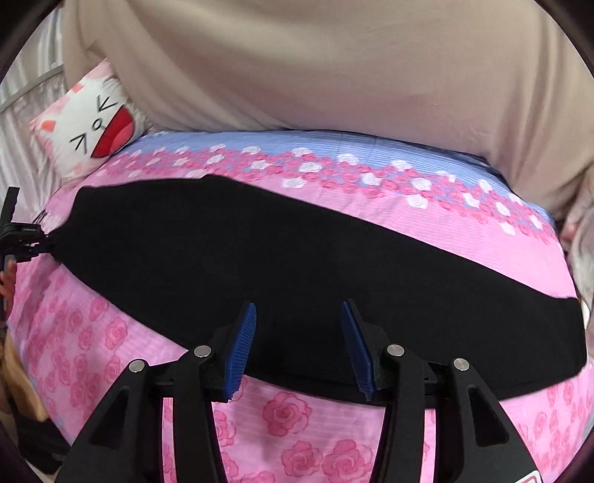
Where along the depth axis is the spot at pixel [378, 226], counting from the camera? 26.5 cm
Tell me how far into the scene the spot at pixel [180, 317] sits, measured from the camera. 19.0 cm
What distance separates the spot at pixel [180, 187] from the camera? 31.2 cm
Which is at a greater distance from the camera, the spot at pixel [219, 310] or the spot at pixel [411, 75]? The spot at pixel [411, 75]
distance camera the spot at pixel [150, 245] 24.3 cm
